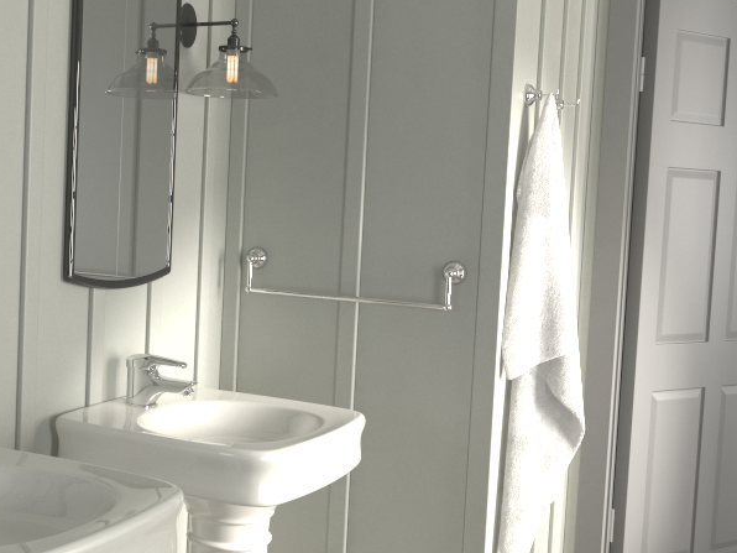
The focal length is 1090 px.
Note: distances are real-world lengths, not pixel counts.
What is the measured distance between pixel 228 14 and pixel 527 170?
0.88 metres

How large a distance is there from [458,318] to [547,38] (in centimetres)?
79

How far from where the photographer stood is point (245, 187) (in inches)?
116

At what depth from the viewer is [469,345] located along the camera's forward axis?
9.03 ft

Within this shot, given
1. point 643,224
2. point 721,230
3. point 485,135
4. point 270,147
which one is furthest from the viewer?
point 721,230

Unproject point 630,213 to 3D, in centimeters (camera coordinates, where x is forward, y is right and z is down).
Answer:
(365, 82, -20)

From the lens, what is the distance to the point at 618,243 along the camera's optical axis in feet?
11.8

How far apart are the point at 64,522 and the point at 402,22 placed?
1.56m

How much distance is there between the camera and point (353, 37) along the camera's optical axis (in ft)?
9.27

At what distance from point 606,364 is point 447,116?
49.1 inches

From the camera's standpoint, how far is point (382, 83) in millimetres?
2801

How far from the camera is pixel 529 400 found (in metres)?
2.85

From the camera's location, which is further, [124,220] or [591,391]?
[591,391]

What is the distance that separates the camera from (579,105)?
134 inches

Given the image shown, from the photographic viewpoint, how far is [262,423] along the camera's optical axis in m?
2.59

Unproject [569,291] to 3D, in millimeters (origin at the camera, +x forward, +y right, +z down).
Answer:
(2830, 494, 36)

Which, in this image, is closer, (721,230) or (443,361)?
(443,361)

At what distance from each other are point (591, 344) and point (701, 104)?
34.2 inches

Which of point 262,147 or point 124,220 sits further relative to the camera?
point 262,147

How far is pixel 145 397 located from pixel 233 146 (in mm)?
811

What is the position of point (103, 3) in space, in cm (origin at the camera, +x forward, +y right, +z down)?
(234, -58, -60)

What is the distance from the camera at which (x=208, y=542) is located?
234 centimetres

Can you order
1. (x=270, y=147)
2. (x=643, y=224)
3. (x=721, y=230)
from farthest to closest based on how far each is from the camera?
(x=721, y=230) > (x=643, y=224) > (x=270, y=147)
